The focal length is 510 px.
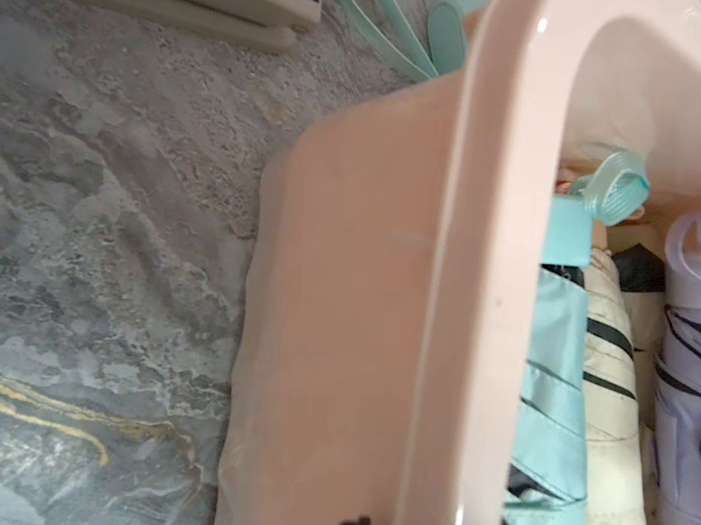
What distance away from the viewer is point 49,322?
17.3cm

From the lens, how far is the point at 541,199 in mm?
74

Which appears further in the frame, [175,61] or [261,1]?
[175,61]

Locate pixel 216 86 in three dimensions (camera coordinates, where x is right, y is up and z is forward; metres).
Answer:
(-0.046, 0.058, 0.187)

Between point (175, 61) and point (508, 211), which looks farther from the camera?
point (175, 61)

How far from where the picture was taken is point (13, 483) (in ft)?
0.570

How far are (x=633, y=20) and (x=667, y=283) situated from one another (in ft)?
0.580

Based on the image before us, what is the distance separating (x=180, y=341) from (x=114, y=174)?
57 millimetres

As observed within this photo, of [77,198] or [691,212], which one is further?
[691,212]

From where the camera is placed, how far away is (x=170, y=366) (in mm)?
193

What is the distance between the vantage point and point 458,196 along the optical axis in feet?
0.247

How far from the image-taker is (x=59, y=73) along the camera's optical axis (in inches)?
6.50

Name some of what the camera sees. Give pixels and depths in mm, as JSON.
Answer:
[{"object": "strap", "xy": [450, 12], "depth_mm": 217}]

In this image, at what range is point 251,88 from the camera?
0.194 meters

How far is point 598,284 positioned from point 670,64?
0.117 metres

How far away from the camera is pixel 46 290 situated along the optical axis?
0.171 metres

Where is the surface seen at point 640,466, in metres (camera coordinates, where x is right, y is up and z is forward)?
(0.127, -0.084, 0.210)

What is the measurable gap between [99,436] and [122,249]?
0.059m
